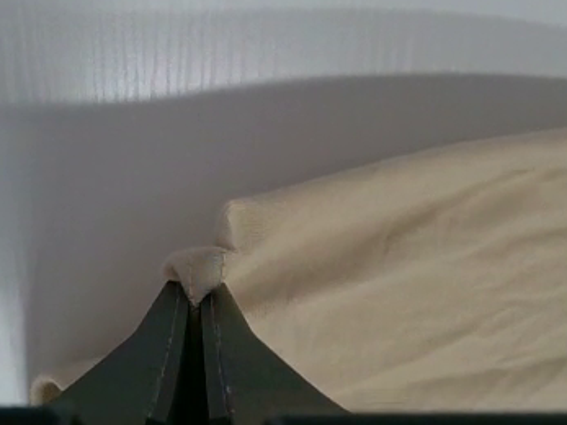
Q1. How far from the camera would you say pixel (371,267) is in m? Number only.
A1. 0.256

Q2. Pixel (531,25) and pixel (72,40): which is further from the camera?
A2. pixel (531,25)

Q3. Estimate how far pixel (159,69) lies from pixel (370,157) in the physical scene. Measure in m. Number only.
A3. 0.087

Q4. Checking: how far is pixel (370,157) from my camera right now in m? Number only.
A4. 0.247

Q5. How far does the camera sit from pixel (159,69) in m? Number only.
A5. 0.206

Q6. If I'm looking through this camera, how far away is pixel (422,49) in m? Number only.
A6. 0.243

Q7. Depth of pixel (10,134) from the viewer in m? Number only.
A7. 0.192

